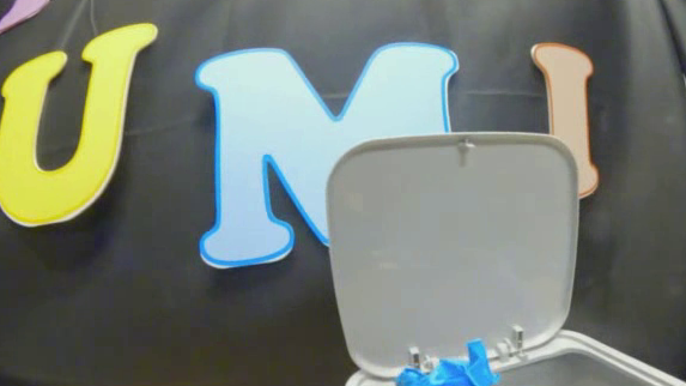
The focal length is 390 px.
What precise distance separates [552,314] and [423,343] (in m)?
0.132

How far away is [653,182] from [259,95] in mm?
722

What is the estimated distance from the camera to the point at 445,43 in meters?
0.551

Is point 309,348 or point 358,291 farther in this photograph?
point 309,348

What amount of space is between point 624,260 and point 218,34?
2.749ft

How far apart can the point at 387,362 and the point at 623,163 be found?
632 millimetres

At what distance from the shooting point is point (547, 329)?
304 mm

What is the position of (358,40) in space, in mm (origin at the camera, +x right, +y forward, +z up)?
(9, 535, 257)

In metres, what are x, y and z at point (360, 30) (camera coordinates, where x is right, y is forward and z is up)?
(0.011, 0.535, 0.276)

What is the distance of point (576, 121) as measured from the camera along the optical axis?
0.578 meters

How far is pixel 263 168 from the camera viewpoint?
1.684 ft

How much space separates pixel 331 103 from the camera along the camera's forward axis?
532 millimetres

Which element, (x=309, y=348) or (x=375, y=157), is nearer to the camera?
(x=375, y=157)

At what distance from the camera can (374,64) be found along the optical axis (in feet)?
1.741

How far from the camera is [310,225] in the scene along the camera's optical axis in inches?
20.46

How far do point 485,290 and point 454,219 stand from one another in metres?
0.077

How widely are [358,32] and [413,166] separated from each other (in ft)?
1.166

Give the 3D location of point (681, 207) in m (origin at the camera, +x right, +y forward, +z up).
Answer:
(0.643, 0.526, -0.016)

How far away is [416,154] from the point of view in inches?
11.13

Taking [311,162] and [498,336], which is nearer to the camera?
[498,336]

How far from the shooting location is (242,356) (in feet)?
1.665
